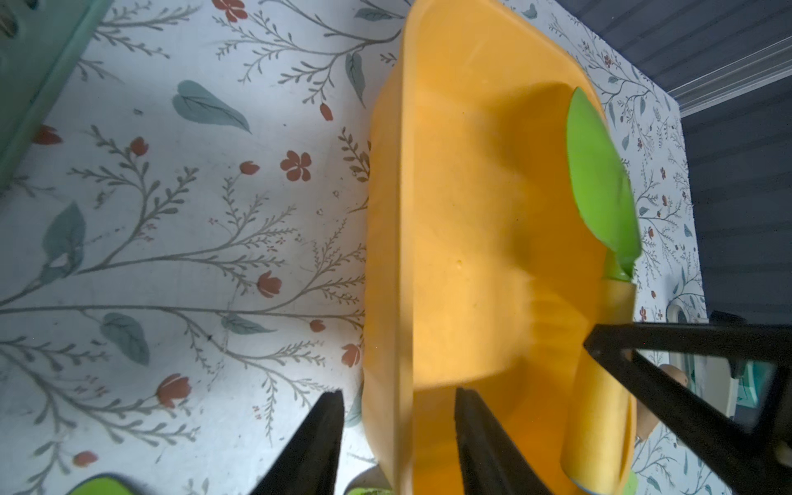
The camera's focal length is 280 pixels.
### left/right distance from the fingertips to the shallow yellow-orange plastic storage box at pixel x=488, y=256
0.069 m right

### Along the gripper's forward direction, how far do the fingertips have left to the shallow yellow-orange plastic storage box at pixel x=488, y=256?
0.117 m

